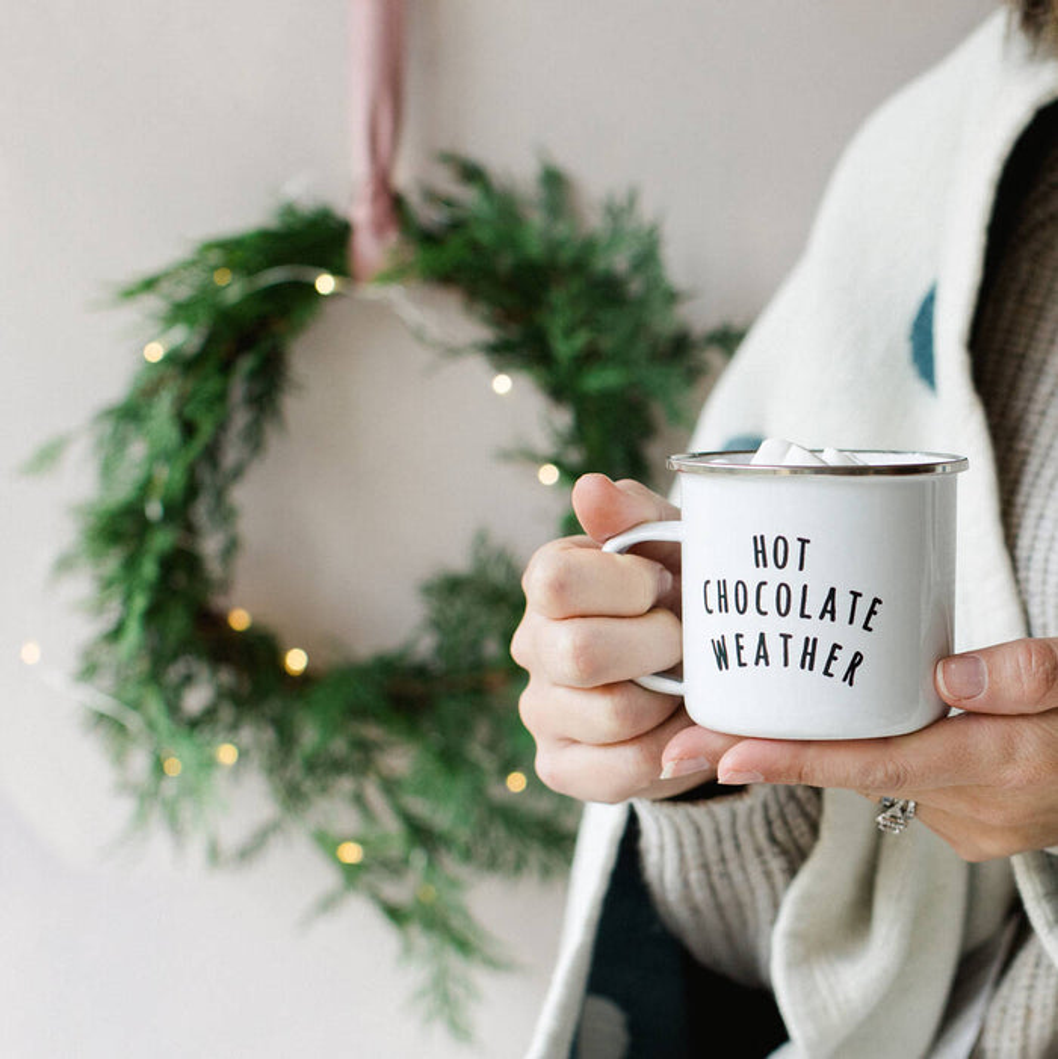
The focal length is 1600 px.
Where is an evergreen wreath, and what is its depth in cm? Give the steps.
Location: (434, 694)
Opposite edges: (319, 905), (458, 162)
Span in the image = √((458 − 319)² + (905 − 162)²) = 756 px
Actual span ≈ 37.5 cm
Distance from the camera = focal length × actual span / span in the image = 1600 × 37.5 / 756 = 79.4 cm
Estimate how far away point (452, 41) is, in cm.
79.5
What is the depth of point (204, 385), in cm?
75.4
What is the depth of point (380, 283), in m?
0.768
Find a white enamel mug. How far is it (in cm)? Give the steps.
Location: (812, 591)
Opposite edges: (640, 682), (954, 524)
Span in the image = √((954 − 640)² + (682 − 524)²) = 352 px
Actual span ≈ 9.7 cm
Distance from the camera = focal length × actual span / span in the image = 1600 × 9.7 / 352 = 44.1 cm
